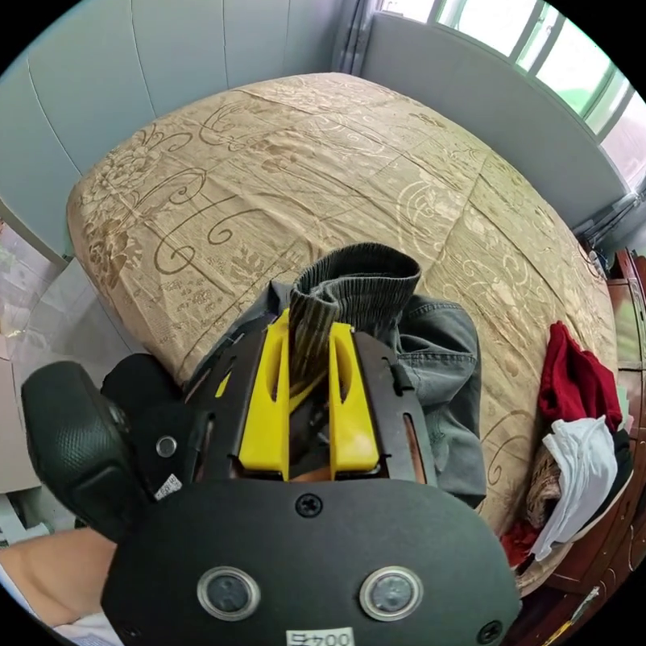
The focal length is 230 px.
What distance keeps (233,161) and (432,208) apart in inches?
25.15

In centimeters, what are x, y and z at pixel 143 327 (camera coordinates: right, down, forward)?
(-37.7, 0.4, 38.6)

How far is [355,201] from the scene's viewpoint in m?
0.57

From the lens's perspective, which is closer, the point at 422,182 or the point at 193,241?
the point at 193,241

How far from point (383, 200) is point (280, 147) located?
38.7 cm

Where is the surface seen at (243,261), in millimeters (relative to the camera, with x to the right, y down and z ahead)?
(-171, -135, 464)

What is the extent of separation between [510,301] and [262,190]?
802 millimetres

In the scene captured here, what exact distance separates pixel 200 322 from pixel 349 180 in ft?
1.86

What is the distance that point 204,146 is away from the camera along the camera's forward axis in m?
0.59

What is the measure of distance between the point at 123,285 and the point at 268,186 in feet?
1.49

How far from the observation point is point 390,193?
61.1 centimetres

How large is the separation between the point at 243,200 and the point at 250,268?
21.9 centimetres

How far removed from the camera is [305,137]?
655 mm

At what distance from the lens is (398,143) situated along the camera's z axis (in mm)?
737

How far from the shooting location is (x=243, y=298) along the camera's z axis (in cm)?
43.6

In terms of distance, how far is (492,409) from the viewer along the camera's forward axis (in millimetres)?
450

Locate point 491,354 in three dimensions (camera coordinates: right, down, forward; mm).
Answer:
(446, 77, 498)

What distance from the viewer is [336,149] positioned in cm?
65.0

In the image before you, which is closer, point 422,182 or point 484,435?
point 484,435

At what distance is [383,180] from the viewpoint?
2.063 ft
